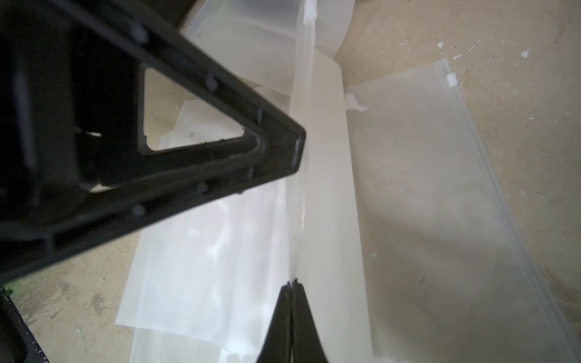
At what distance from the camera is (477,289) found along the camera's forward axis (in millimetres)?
151

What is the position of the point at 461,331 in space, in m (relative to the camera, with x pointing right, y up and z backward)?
(0.124, -0.101, -0.146)

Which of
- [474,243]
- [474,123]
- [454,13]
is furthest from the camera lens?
[454,13]

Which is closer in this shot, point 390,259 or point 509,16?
point 390,259

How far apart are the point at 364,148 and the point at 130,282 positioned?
0.924 feet

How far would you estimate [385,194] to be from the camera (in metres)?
0.186

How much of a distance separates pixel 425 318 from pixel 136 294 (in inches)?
10.67

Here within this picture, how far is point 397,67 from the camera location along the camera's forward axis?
0.220 metres

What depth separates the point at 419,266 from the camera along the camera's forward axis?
0.537 ft

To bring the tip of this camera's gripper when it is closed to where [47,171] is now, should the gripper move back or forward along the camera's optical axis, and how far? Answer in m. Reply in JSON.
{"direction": "back", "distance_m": 0.052}

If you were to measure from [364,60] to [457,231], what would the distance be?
18.7cm

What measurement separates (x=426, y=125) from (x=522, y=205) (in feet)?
0.302

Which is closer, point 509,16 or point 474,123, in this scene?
point 474,123

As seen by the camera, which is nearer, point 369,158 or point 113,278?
point 369,158

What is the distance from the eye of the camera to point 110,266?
233 mm

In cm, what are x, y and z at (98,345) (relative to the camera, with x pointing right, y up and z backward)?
(-19.6, -15.7, -20.9)

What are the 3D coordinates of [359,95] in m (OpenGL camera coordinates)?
(0.076, 0.087, -0.221)

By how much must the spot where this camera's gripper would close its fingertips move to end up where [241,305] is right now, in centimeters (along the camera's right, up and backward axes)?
(-4.4, -5.6, -9.1)

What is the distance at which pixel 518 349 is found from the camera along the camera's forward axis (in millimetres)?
137

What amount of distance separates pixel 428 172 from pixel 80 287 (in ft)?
1.277

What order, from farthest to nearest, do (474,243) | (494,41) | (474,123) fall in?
1. (494,41)
2. (474,123)
3. (474,243)

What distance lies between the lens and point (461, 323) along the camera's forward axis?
0.484 feet

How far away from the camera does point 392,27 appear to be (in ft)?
0.782

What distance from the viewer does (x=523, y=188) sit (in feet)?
0.535

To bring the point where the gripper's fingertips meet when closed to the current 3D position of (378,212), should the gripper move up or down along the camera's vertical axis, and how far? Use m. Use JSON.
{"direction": "up", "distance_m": 0.024}

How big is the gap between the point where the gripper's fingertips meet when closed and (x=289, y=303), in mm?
17

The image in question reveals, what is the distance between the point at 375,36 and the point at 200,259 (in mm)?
304
